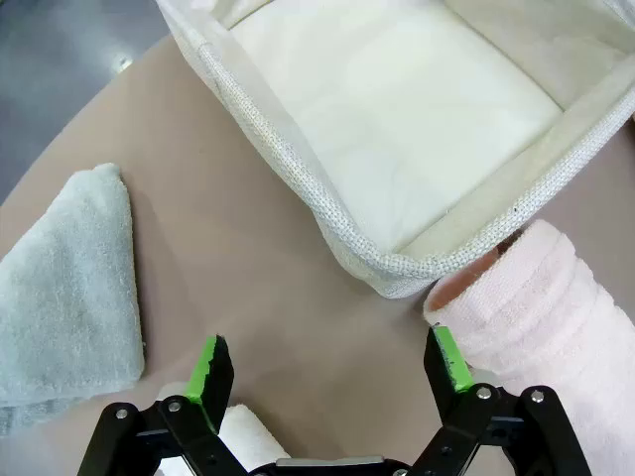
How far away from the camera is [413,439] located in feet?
0.74

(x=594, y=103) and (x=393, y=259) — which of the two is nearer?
(x=393, y=259)

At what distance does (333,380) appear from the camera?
23.9 centimetres

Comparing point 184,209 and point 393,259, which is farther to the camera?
point 184,209

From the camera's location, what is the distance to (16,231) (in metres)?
0.31

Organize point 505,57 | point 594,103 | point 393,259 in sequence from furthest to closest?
point 505,57 > point 594,103 > point 393,259

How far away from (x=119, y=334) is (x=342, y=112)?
0.755 feet

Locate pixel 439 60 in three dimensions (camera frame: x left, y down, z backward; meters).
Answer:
(-0.097, -0.142, -0.246)

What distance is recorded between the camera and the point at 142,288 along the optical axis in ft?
0.89

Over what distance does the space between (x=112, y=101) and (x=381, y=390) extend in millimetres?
354

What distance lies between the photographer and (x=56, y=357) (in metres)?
0.17

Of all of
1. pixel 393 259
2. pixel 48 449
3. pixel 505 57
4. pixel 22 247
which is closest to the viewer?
pixel 393 259

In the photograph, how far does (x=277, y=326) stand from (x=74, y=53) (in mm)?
2146

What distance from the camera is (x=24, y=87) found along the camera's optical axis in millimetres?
1563

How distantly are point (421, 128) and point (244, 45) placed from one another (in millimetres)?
165

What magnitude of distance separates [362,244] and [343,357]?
0.15m

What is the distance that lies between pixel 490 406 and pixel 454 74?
244 millimetres

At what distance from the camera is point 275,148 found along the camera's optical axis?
0.12 meters

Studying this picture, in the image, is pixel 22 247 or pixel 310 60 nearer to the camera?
pixel 22 247

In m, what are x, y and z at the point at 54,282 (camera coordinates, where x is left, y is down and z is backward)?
(0.172, 0.027, -0.191)

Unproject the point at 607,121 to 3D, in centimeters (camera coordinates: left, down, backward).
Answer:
(-11.9, -4.9, -10.5)

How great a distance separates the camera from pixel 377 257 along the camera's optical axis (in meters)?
0.11

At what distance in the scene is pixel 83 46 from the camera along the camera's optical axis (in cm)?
149.0
